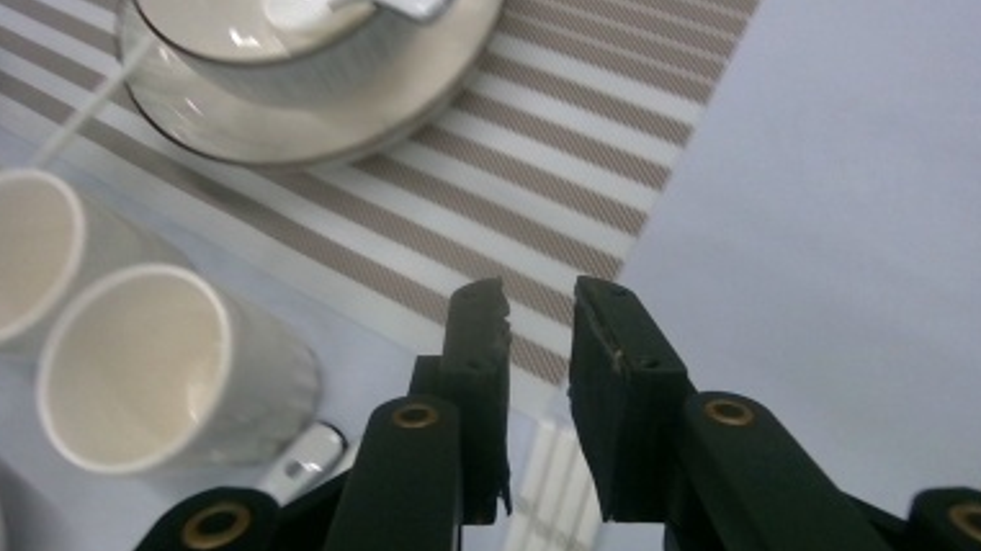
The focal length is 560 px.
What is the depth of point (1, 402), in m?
0.242
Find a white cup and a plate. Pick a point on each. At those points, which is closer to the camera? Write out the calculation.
White cup: pixel (178, 382), depth ~ 21.0 cm
Plate: pixel (243, 132), depth ~ 25.4 cm
Compare the depths: 21.0 < 25.4
Closer: white cup
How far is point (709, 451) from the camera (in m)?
0.063
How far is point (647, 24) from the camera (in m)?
0.256
